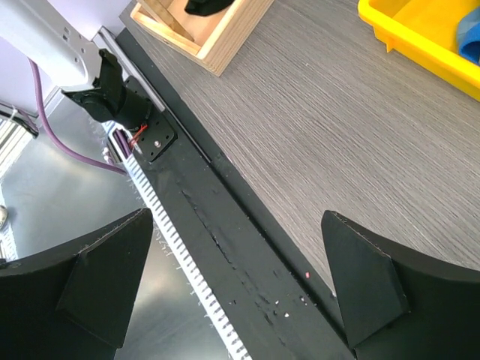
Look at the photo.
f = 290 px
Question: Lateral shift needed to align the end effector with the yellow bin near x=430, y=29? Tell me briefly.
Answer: Roughly 227 mm to the right.

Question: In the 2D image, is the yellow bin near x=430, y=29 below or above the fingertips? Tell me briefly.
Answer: In the 2D image, the yellow bin near x=430, y=29 is above the fingertips.

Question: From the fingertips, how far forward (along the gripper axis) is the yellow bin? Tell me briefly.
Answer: About 277 mm, forward only.

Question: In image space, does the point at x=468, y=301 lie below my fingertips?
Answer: Yes.

